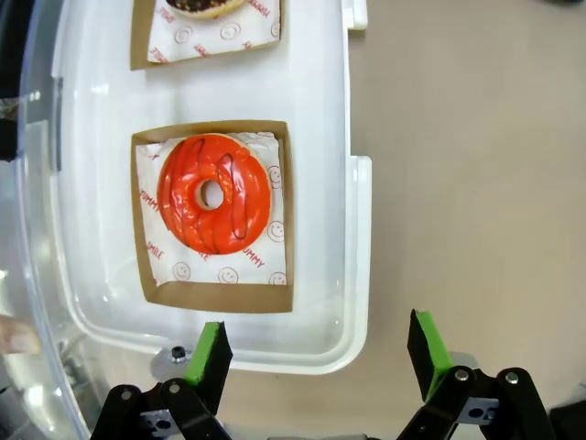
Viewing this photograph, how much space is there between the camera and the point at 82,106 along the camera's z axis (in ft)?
0.900

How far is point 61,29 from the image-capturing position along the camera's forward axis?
24.2 centimetres

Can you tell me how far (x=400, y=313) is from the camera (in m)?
0.269

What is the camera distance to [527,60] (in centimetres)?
21.4

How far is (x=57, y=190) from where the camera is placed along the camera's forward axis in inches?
10.95

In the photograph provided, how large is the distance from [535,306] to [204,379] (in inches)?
11.82

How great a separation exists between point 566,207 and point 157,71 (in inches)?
15.49

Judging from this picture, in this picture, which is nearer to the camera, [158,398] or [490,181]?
[158,398]

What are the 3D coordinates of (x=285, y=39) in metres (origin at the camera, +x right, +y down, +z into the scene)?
(-0.006, -0.148, 0.237)

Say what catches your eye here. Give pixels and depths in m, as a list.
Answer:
- white display tray (331, 228): 0.258 m
- matt brown cardboard tray (220, 299): 0.269 m

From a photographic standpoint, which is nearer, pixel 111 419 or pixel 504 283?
pixel 111 419

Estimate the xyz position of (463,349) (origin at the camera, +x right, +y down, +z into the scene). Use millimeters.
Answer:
(159, 116, 266)

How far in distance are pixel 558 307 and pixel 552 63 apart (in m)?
0.233

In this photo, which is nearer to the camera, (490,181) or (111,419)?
(111,419)

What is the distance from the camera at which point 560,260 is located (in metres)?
0.239

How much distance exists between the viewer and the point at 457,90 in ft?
0.755

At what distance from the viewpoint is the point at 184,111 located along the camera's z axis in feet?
0.867

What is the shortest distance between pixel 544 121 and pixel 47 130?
468 millimetres
